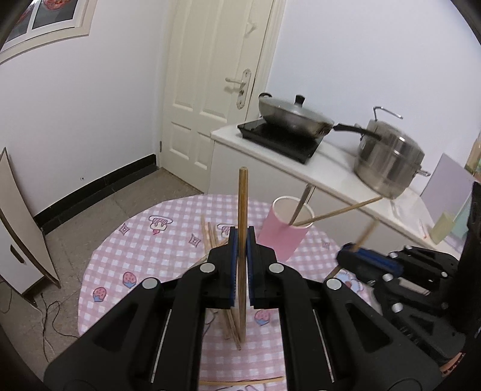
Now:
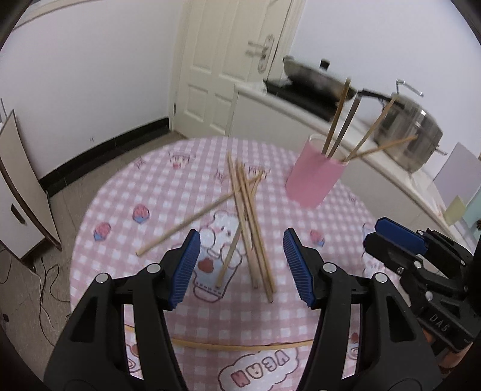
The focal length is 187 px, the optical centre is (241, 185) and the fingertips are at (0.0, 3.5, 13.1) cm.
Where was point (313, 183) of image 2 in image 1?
[279, 244]
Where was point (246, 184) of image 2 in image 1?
[219, 246]
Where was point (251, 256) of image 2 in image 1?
[222, 314]
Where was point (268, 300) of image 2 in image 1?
[237, 348]
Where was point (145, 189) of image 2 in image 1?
[130, 256]
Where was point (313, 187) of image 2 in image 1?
[280, 247]
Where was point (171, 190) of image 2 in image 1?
[152, 256]
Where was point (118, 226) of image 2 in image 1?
[112, 290]
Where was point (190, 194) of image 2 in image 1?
[169, 260]
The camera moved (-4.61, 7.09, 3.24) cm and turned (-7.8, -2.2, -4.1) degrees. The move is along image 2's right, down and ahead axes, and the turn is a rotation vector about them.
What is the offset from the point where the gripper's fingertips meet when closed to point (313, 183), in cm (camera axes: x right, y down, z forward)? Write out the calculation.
In image 1: (279, 244)
Lens distortion: too large to triangulate
Depth by eye ≈ 29.4 cm
Right of the camera ≈ 11.8 cm
Down from the camera ≈ -0.3 cm
From the fingertips = (right, down, depth) - fingertips = (11.8, -0.3, 29.4) - (0.0, 3.5, 13.1) = (11.8, -3.8, 16.3) cm
Between the fingers? no
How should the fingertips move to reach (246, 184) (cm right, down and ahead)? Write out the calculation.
In image 1: (219, 246)
Lens distortion: too large to triangulate
Depth by eye ≈ 32.3 cm
Right of the camera = (x - centre x) · depth / focal length = (246 - 241) · 32.3 / 187 = 0.9 cm
Down from the camera = (y - centre y) · depth / focal length = (184 - 185) · 32.3 / 187 = -0.2 cm
From the fingertips = (right, down, depth) - fingertips = (0.9, -0.2, 32.3) - (0.0, 3.5, 13.1) = (0.9, -3.7, 19.2) cm
Between the fingers? no
